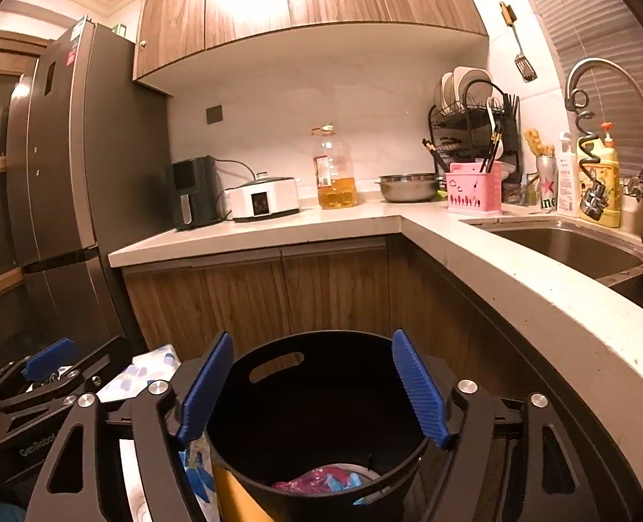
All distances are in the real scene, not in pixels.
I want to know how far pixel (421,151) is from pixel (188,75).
Estimated: 45.7 inches.
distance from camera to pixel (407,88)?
Roughly 42.4 inches.
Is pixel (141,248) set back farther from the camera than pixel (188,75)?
No
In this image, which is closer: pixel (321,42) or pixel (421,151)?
Pixel (321,42), by the look of it.
